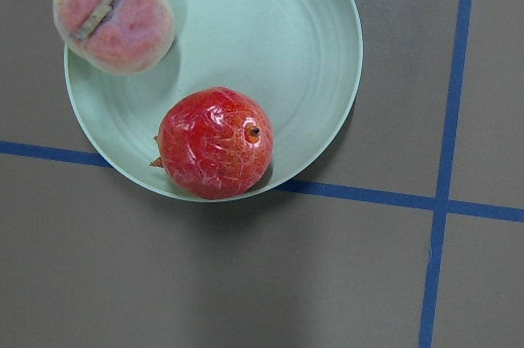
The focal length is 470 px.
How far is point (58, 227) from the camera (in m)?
0.385
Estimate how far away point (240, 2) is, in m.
0.386
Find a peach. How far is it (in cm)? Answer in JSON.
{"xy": [115, 15], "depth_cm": 31.9}
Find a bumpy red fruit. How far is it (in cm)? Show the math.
Location: (216, 142)
Opposite edges: (167, 114), (264, 172)
Size in the image = √((264 − 167)² + (172 − 114)²) = 113 px
Physical size ≈ 7.7 cm
Distance = focal length × physical size / size in the image = 470 × 7.7 / 113 = 32.0 cm
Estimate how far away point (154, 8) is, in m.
0.329
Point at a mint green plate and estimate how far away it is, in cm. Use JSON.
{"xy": [273, 19], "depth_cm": 38.4}
